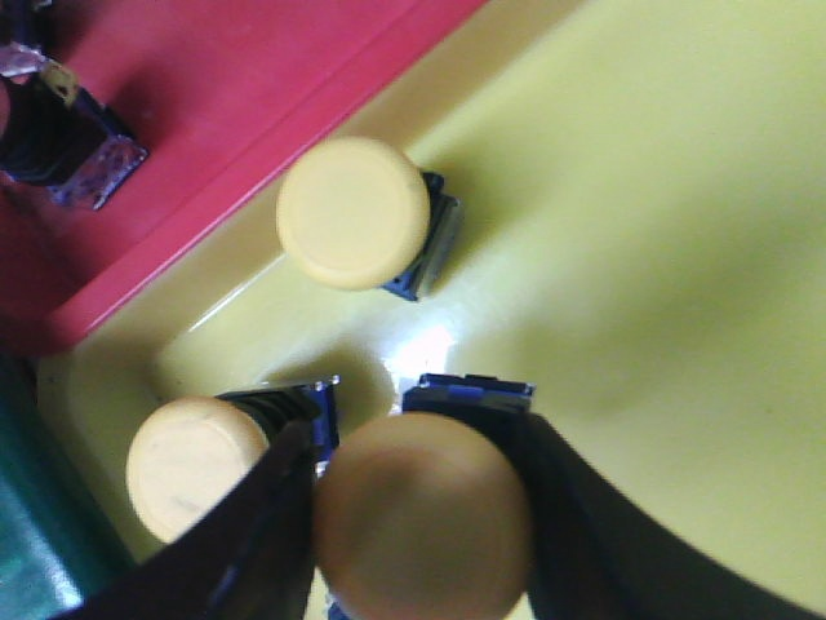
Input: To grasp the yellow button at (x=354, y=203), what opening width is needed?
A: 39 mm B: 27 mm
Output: A
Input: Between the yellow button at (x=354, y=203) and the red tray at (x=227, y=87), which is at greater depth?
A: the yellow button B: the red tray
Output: B
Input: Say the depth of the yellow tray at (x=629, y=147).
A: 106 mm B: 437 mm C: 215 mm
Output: C
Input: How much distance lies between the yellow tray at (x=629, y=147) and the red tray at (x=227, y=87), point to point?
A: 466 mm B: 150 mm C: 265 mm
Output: B
